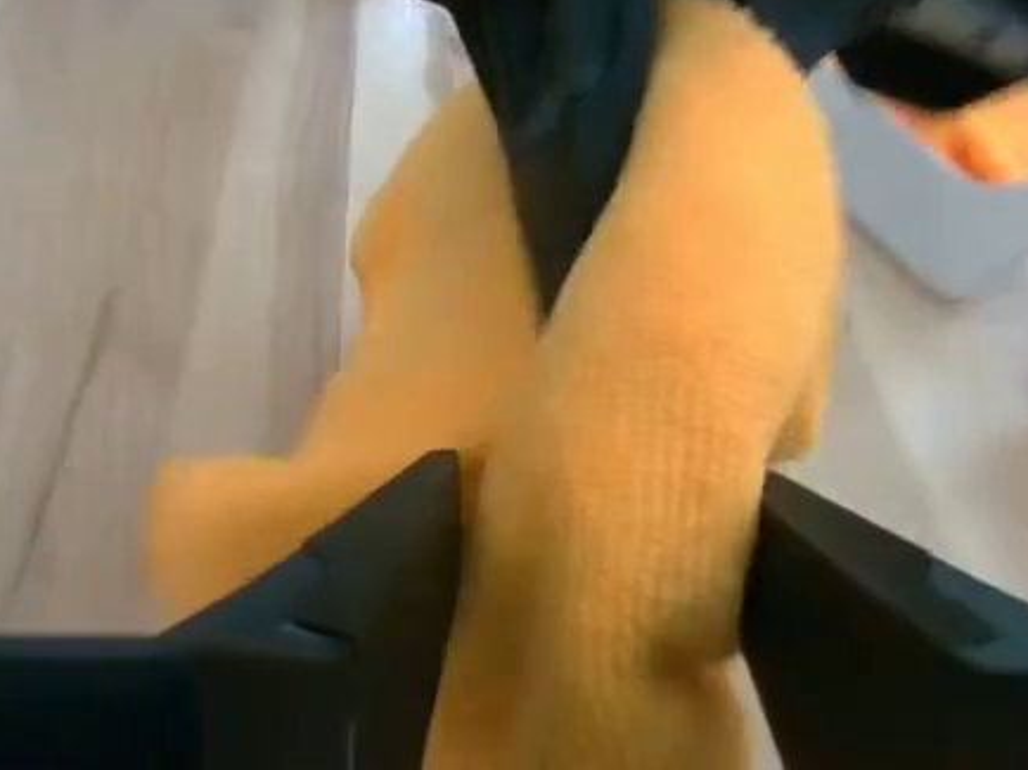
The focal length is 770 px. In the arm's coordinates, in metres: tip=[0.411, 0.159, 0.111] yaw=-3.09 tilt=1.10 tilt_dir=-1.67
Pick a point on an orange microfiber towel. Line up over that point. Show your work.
Orange microfiber towel: pixel (619, 411)
Spot straight below the gripper: (595, 478)
Gap right in the picture ≈ -0.006 m (as if seen from straight overhead; perspective puts the point's pixel right of the landing spot)
Gap up in the picture ≈ -0.007 m (as if seen from straight overhead; perspective puts the point's pixel above the landing spot)
Picture right, in the arm's axes = (cos(yaw), sin(yaw)) = (cos(-3.09), sin(-3.09)) = (-0.999, -0.052)
Picture up, in the arm's axes = (-sin(yaw), cos(yaw)) = (0.052, -0.999)
Move = gap right × picture right + gap up × picture up = -0.006 × (-0.999, -0.052) + (-0.007) × (0.052, -0.999) = (0.006, 0.007) m
New position = tip + move = (0.411, 0.159) + (0.006, 0.007) = (0.417, 0.166) m
Distance to move = √(0.006² + 0.007²) = 0.009 m
Lined up before the move (within 0.02 m)? 0.009 < 0.02, so yes
